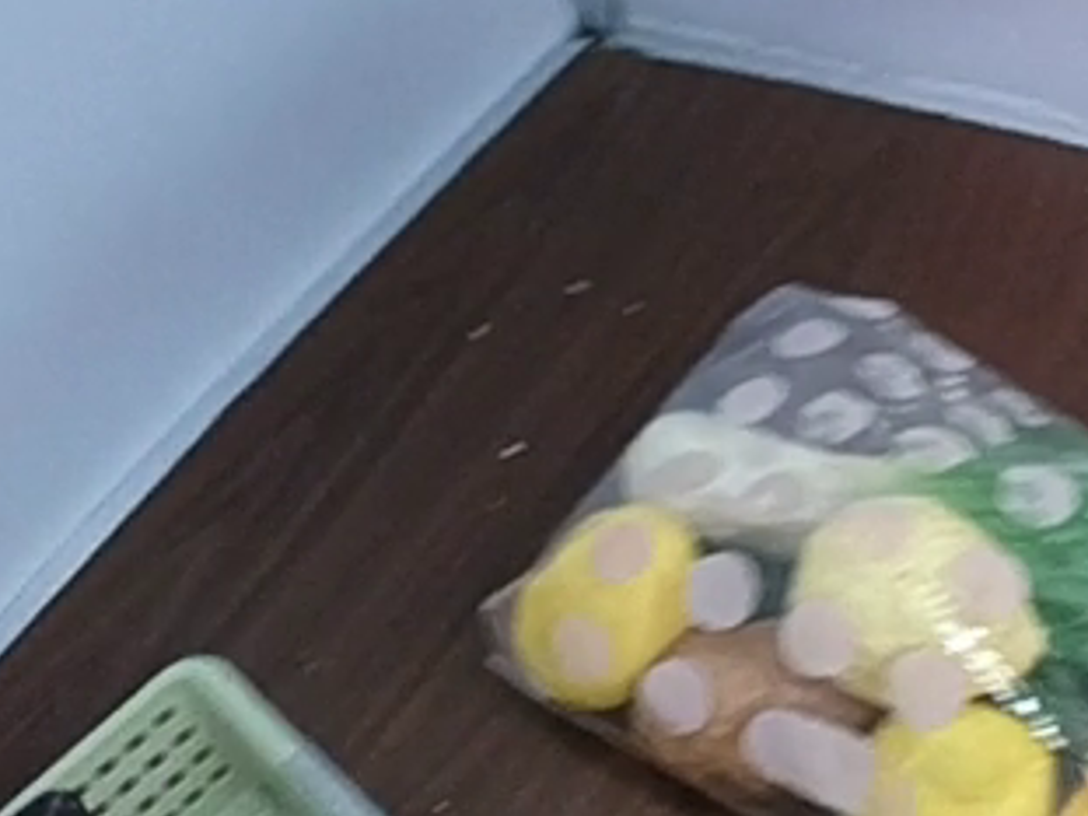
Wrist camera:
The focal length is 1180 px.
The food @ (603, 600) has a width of 5.4 cm.
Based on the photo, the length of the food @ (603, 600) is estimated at 8.2 cm.
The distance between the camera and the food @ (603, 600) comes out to 40.4 cm.
